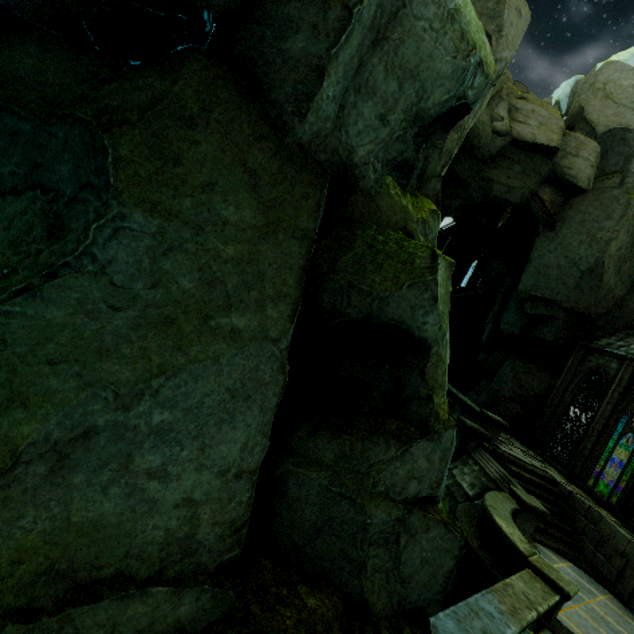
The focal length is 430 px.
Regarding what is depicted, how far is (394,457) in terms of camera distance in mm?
4771

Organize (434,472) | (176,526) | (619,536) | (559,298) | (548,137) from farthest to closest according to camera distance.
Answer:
(559,298) → (548,137) → (619,536) → (434,472) → (176,526)

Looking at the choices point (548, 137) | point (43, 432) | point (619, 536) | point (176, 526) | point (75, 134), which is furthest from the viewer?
point (548, 137)

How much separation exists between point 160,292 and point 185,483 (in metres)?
1.61

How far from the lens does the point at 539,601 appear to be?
8.16m

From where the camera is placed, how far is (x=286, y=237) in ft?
13.6

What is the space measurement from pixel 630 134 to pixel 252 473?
25.0m

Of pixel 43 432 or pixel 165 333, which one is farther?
pixel 165 333

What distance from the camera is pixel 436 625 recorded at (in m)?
6.01

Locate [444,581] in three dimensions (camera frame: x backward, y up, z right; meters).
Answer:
(-5.24, -3.11, 1.52)

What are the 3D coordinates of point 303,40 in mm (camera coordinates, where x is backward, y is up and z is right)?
(-4087, 2751, -131)

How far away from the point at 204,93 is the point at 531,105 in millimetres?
21104

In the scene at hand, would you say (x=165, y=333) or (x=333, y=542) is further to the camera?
(x=333, y=542)

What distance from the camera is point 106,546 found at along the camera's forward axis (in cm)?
348

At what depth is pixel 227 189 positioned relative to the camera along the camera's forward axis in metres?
3.83

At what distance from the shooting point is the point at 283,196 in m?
4.16

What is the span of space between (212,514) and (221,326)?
163 cm

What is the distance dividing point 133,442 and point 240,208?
2.13 m

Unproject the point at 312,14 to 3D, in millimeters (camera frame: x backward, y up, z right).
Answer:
(-4051, 3008, -39)

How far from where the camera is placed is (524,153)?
19.9 meters

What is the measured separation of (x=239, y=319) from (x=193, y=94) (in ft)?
6.73

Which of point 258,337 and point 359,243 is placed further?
point 359,243

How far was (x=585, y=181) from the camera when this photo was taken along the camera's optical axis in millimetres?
19901
